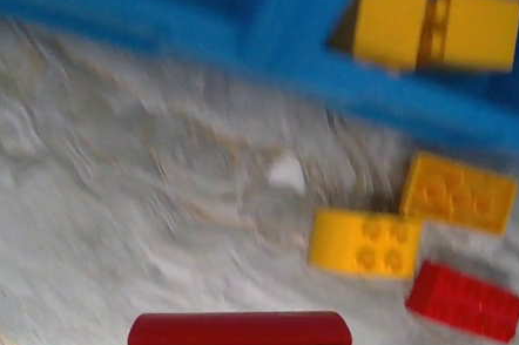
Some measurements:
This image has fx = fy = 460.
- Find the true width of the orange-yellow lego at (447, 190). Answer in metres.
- 0.032m
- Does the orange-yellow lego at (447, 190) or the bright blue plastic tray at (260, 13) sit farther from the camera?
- the orange-yellow lego
